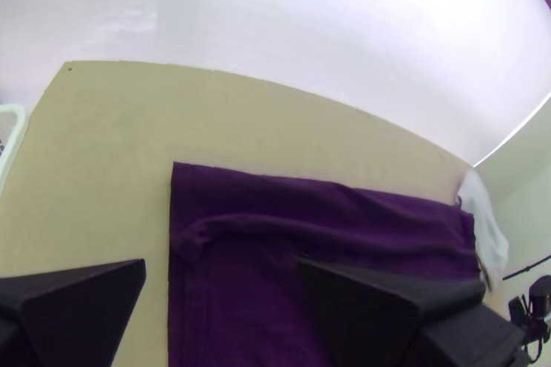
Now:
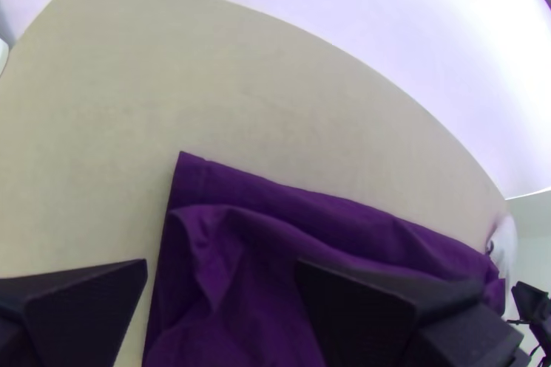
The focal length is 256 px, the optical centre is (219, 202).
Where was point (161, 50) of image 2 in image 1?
[150, 104]
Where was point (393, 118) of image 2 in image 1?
[330, 117]
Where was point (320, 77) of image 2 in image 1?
[265, 102]
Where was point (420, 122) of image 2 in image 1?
[356, 115]
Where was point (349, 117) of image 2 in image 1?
[292, 124]
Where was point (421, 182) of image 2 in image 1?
[368, 157]
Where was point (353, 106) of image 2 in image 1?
[294, 116]
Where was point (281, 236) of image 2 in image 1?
[256, 197]
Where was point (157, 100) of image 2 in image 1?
[154, 135]
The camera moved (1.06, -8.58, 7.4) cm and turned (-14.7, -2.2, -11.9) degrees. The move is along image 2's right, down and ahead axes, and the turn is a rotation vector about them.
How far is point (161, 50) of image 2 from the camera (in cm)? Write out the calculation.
Match in image 1: (150, 104)
Lens distortion: too large to triangulate
Depth: about 21.8 cm
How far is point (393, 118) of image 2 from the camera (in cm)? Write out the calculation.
Match in image 1: (330, 117)
Lens distortion: too large to triangulate
Depth: about 27.4 cm
